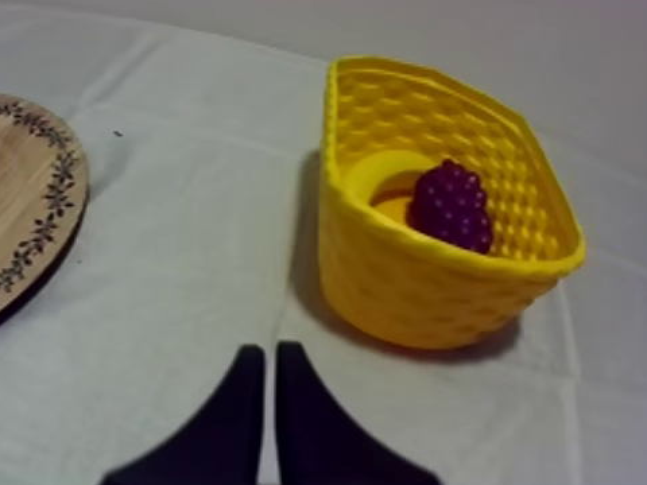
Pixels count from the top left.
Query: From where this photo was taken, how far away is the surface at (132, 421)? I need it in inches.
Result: 10.1
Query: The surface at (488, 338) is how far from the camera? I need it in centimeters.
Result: 36.6
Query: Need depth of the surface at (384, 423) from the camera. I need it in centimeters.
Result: 29.8
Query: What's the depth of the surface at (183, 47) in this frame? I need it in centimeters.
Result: 55.8
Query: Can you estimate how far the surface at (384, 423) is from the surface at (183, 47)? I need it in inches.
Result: 18.3
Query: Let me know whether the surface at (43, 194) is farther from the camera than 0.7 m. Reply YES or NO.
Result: NO.
